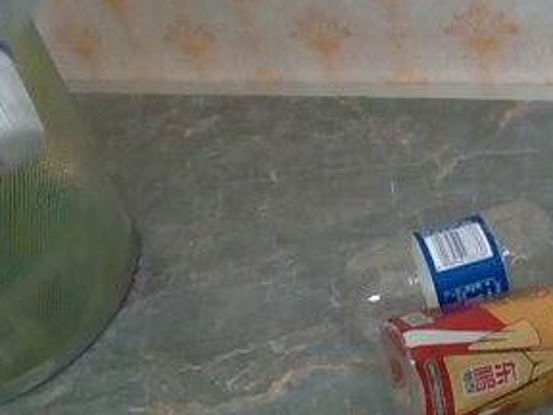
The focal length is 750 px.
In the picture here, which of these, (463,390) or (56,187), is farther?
(56,187)

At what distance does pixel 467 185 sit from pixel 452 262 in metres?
0.127

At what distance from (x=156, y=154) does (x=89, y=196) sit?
0.162m

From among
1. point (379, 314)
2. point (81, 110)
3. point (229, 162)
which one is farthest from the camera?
point (81, 110)

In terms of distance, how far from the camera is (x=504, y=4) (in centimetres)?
57.7

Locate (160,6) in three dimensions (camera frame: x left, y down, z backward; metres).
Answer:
(0.112, -0.194, -0.716)

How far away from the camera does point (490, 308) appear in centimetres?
39.1

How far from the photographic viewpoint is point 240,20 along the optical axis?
2.263ft

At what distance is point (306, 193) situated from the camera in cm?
58.2

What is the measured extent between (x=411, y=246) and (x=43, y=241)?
228 millimetres

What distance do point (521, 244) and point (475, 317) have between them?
67 millimetres

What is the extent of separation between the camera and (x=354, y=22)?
0.643 metres

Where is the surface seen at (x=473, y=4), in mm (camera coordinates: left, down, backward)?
(-157, -162, -587)

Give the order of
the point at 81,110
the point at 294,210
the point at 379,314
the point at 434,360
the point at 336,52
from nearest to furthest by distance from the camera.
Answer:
the point at 434,360
the point at 379,314
the point at 294,210
the point at 336,52
the point at 81,110

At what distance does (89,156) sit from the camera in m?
0.529

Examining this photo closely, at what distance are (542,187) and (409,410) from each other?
0.203m

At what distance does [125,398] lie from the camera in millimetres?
498

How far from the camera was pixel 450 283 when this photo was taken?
0.424m

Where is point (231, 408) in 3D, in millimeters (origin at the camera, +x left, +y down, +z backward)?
(27, 122, -468)

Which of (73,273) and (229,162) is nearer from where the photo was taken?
(73,273)

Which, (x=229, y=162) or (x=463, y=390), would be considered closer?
(x=463, y=390)

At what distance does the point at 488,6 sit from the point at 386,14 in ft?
0.282

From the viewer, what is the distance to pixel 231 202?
599 millimetres
